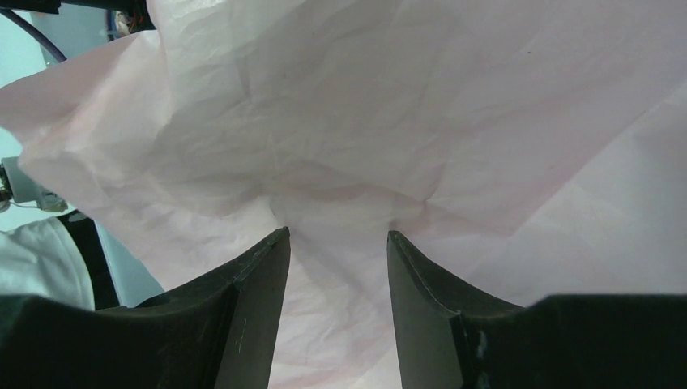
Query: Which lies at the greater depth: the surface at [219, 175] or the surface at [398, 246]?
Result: The surface at [219, 175].
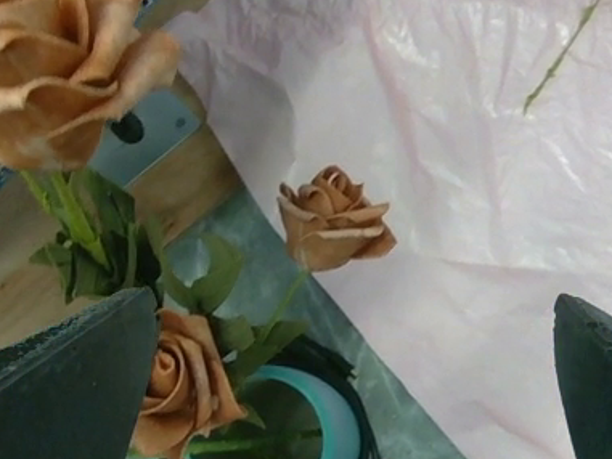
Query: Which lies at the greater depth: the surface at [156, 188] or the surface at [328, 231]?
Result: The surface at [156, 188].
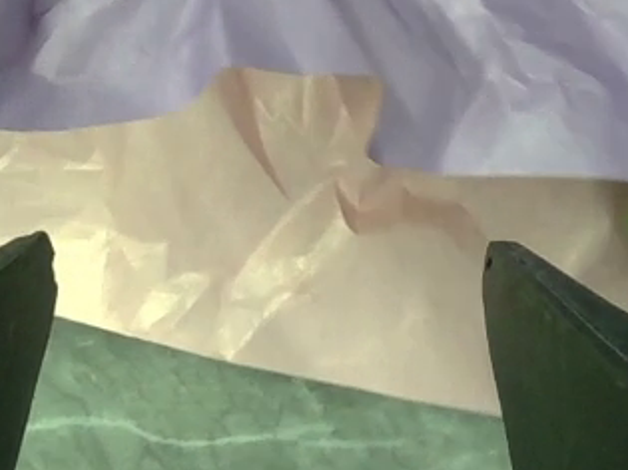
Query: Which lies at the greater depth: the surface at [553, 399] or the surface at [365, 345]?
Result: The surface at [365, 345].
